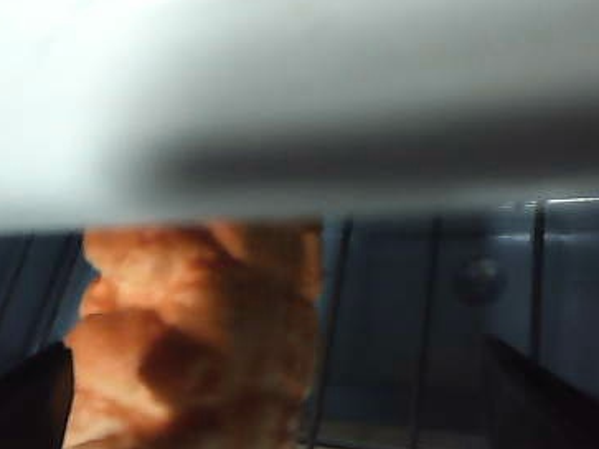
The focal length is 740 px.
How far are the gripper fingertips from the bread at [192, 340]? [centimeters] 1.8
